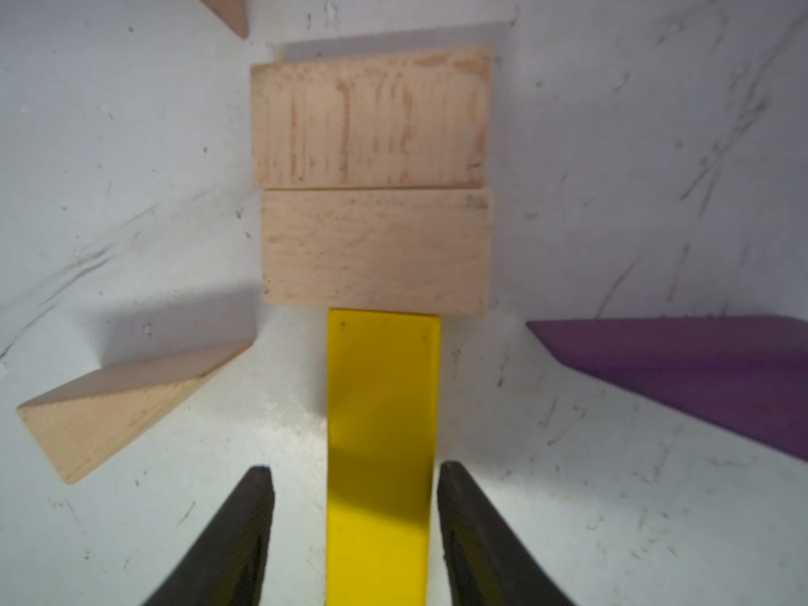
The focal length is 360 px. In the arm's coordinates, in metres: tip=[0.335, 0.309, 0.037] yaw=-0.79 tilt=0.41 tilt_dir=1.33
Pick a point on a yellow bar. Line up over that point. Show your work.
Yellow bar: pixel (380, 410)
Where the gripper would land: (359, 471)
Gap right in the image ≈ 0.006 m
Gap up in the image ≈ 0.017 m
Image right, in the arm's axes = (cos(yaw), sin(yaw)) = (cos(-0.79), sin(-0.79)) = (0.704, -0.710)
Image up, in the arm's axes = (-sin(yaw), cos(yaw)) = (0.710, 0.704)
Move = gap right × image right + gap up × image up = 0.006 × (0.704, -0.710) + 0.017 × (0.710, 0.704) = (0.016, 0.008) m
Goal = tip + move = (0.335, 0.309) + (0.016, 0.008) = (0.351, 0.317) m
Distance to move = √(0.016² + 0.008²) = 0.018 m
Lined up before moving (within 0.02 m)? 0.018 < 0.02, so yes
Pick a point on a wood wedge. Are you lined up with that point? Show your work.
Wood wedge: pixel (125, 405)
Where the gripper would land: (359, 471)
Gap right in the image ≈ -0.062 m
Gap up in the image ≈ 0.018 m
Image right, in the arm's axes = (cos(yaw), sin(yaw)) = (cos(-0.79), sin(-0.79)) = (0.704, -0.710)
Image up, in the arm's axes = (-sin(yaw), cos(yaw)) = (0.710, 0.704)
Move = gap right × image right + gap up × image up = -0.062 × (0.704, -0.710) + 0.018 × (0.710, 0.704) = (-0.031, 0.057) m
Goal = tip + move = (0.335, 0.309) + (-0.031, 0.057) = (0.304, 0.366) m
Distance to move = √((-0.031)² + 0.057²) = 0.065 m
Lined up (within 0.02 m)? 0.065 ≥ 0.02, so no
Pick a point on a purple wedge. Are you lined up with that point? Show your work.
Purple wedge: pixel (730, 377)
Where the gripper would land: (359, 471)
Gap right in the image ≈ 0.073 m
Gap up in the image ≈ 0.037 m
Image right, in the arm's axes = (cos(yaw), sin(yaw)) = (cos(-0.79), sin(-0.79)) = (0.704, -0.710)
Image up, in the arm's axes = (-sin(yaw), cos(yaw)) = (0.710, 0.704)
Move = gap right × image right + gap up × image up = 0.073 × (0.704, -0.710) + 0.037 × (0.710, 0.704) = (0.078, -0.026) m
Goal = tip + move = (0.335, 0.309) + (0.078, -0.026) = (0.413, 0.283) m
Distance to move = √(0.078² + (-0.026)²) = 0.082 m
Lined up (within 0.02 m)? 0.082 ≥ 0.02, so no
